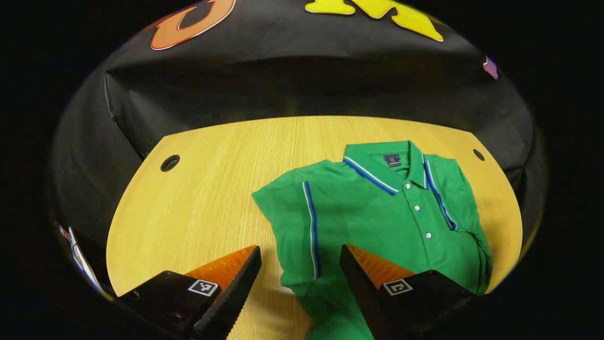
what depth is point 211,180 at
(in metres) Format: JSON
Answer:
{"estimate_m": 0.214}
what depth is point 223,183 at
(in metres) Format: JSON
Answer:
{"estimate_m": 0.211}
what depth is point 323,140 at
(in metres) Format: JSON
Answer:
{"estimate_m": 0.270}
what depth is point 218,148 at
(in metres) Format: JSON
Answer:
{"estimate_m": 0.265}
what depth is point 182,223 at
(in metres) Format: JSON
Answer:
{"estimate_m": 0.164}
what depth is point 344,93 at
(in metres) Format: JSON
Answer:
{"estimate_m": 0.297}
